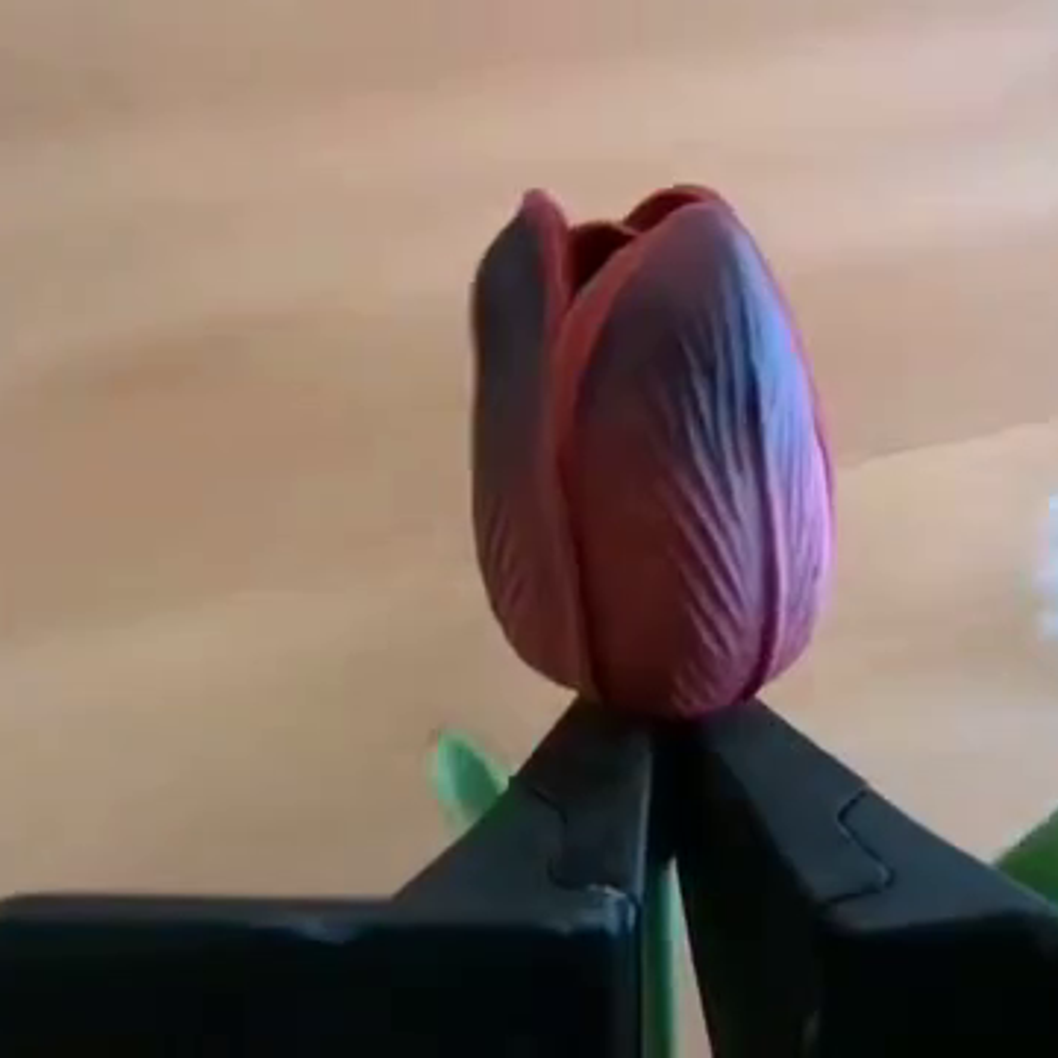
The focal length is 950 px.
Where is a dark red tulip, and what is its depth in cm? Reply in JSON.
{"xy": [653, 456], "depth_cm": 8.2}
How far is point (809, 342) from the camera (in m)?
0.222
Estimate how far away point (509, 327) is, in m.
0.089
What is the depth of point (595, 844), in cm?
6.5
